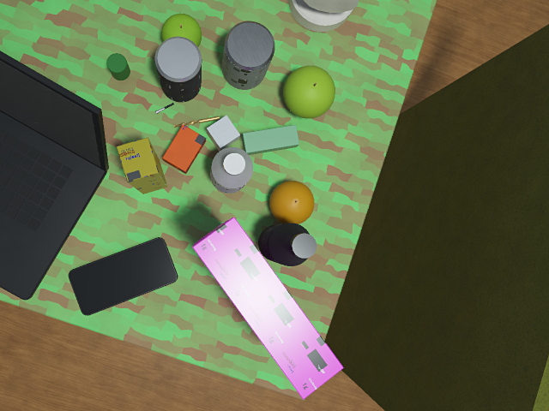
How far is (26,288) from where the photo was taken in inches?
31.27

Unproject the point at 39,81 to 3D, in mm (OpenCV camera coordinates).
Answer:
(-281, -148, 617)

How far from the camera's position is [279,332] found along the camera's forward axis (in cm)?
56.5

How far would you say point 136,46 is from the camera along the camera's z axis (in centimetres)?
85.2

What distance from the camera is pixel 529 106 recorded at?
942 mm

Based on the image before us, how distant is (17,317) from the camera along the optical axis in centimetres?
152.2

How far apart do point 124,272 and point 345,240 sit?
1.184 ft

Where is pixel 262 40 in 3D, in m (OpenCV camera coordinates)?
(-0.017, -0.240, 0.769)

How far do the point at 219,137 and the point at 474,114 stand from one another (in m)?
0.611

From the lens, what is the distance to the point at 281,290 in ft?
1.862

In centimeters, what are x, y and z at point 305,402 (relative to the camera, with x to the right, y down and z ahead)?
(9.5, 60.4, 163.0)

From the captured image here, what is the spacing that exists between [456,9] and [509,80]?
0.843 m

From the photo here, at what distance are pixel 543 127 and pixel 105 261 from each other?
2.410ft

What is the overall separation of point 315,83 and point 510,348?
0.473m

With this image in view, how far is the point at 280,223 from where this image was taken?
0.869 m

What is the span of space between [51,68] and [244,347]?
0.545 m

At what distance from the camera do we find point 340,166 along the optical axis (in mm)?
889

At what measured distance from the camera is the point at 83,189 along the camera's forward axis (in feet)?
2.674
